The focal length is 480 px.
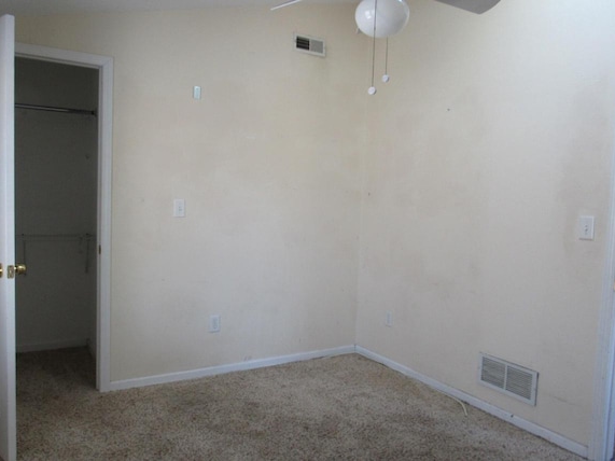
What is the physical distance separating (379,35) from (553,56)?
3.44 feet

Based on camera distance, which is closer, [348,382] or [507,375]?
[507,375]

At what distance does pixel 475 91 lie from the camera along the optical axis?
9.65 feet

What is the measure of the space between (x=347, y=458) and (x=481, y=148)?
6.18 ft

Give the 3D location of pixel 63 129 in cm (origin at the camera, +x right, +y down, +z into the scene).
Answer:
(-192, -79, 378)

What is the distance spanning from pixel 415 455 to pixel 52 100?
3.56 m

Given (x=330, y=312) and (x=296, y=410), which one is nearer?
(x=296, y=410)

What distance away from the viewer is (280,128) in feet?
11.4

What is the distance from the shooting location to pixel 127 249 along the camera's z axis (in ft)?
9.85

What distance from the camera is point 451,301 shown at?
3.10 meters

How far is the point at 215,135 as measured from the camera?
10.6 feet

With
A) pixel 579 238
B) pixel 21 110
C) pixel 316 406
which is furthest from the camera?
pixel 21 110

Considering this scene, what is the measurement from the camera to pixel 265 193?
345 centimetres

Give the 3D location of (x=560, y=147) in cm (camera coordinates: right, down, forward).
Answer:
(130, -43, 252)

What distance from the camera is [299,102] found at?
354 centimetres

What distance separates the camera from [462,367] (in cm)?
305

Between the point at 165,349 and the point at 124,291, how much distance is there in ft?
1.58

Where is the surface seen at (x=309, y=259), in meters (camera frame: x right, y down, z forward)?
(0.02, 0.22, 3.67)

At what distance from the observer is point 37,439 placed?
94.0 inches

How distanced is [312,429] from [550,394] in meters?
1.27

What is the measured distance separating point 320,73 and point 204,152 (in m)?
1.09

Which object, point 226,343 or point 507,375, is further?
point 226,343

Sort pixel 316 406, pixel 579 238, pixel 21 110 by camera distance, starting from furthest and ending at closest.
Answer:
pixel 21 110 > pixel 316 406 > pixel 579 238
